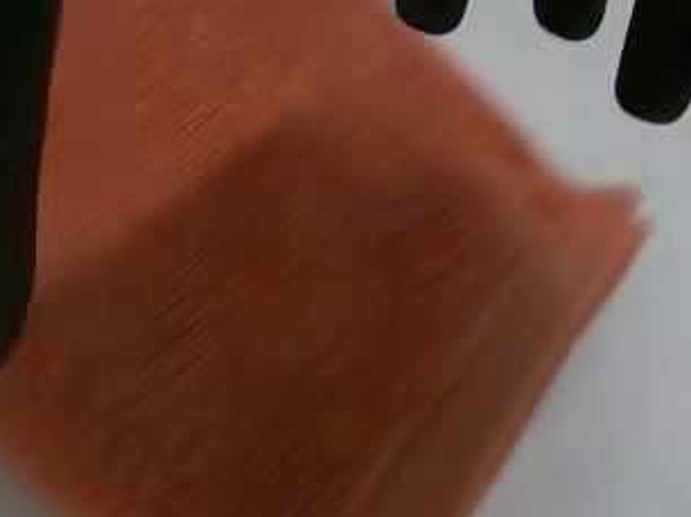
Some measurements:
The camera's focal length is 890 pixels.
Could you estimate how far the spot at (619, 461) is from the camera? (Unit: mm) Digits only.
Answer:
233
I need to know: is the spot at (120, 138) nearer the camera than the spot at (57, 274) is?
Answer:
no
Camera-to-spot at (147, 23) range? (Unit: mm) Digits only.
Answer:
247
